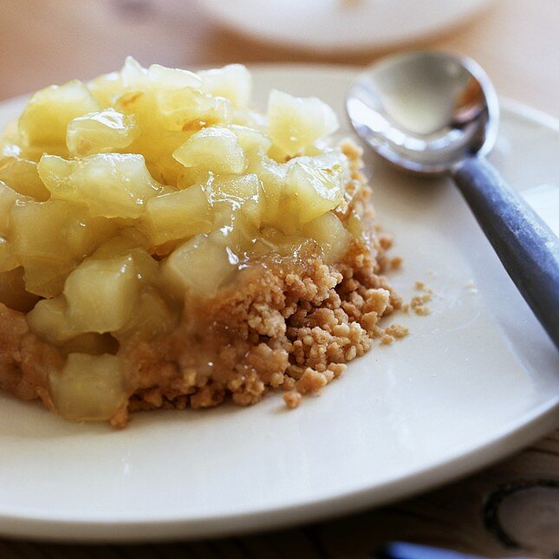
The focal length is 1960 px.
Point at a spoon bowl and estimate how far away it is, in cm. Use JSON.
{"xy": [424, 111], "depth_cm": 38.6}
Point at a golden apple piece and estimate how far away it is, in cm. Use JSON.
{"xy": [100, 183], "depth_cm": 32.1}
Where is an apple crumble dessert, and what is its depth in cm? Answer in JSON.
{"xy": [164, 250], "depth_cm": 32.6}
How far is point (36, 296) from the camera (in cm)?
33.1
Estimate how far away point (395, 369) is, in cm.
31.8
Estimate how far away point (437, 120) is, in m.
0.38
